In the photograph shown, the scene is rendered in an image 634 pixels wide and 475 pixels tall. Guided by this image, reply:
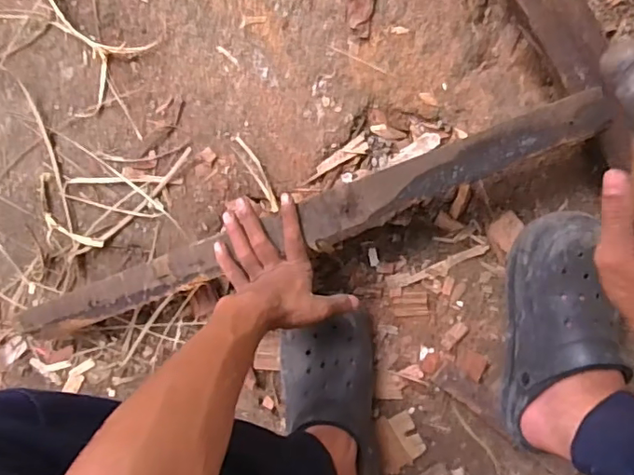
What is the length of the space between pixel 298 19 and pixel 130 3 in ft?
0.70

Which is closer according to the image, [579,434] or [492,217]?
[579,434]

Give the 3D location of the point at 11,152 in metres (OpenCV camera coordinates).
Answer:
(-0.405, -0.113, 0.732)

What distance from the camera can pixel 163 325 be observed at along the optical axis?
72.6 centimetres

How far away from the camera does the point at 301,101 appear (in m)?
0.67

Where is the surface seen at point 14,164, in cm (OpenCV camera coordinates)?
(-40.2, -9.7, 73.5)

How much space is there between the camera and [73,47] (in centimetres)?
69.5

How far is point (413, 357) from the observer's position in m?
0.70

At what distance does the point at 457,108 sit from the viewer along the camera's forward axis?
0.64 meters

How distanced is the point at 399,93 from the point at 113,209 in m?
0.39

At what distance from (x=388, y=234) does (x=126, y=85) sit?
378mm

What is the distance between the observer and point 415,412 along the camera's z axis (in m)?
0.70

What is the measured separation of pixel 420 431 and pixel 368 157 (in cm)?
35.1

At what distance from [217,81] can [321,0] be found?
157 millimetres

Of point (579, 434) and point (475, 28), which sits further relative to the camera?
point (475, 28)

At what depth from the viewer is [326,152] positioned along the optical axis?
0.68 metres

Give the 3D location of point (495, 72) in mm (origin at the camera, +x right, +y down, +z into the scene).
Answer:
(207, -192, 640)

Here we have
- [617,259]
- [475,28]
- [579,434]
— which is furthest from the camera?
[475,28]

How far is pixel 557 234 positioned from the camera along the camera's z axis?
56.0 cm

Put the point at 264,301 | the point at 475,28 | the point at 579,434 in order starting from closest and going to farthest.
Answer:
the point at 264,301, the point at 579,434, the point at 475,28

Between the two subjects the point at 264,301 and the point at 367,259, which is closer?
the point at 264,301

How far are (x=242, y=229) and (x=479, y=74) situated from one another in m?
0.33

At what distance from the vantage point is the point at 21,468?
287 millimetres
